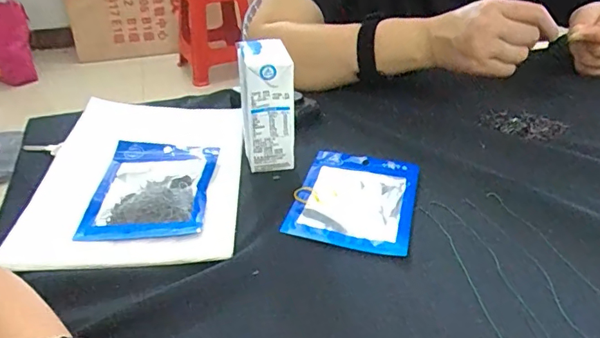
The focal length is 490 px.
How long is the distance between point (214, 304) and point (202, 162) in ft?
0.519

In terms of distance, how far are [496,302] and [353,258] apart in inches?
3.96

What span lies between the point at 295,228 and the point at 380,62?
0.254 m

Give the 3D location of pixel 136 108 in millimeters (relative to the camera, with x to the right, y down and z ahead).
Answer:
(-189, -70, 571)

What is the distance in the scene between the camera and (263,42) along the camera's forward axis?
43.8 cm

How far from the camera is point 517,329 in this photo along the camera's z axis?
312 mm

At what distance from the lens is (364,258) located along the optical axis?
1.190 ft

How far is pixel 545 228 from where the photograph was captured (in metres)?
0.395

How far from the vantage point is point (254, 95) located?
0.420m

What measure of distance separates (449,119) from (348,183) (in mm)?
155

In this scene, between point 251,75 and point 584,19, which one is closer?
point 251,75

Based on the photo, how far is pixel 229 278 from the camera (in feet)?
1.124

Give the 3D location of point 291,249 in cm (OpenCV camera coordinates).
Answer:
(-0.6, 6.0, 36.9)

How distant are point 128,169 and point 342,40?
0.313 m

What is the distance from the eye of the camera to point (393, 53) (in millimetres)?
552

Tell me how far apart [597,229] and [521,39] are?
198 millimetres

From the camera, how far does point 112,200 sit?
1.351 ft

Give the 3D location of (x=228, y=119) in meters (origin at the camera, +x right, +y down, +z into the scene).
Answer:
(-0.088, -0.060, 0.603)

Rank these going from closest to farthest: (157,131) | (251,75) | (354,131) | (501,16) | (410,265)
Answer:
(410,265) < (251,75) < (501,16) < (354,131) < (157,131)

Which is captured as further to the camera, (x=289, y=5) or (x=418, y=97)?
(x=289, y=5)

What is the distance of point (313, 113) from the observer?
0.550 meters

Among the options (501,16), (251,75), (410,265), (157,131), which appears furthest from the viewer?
(157,131)

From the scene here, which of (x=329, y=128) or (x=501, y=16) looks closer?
(x=501, y=16)
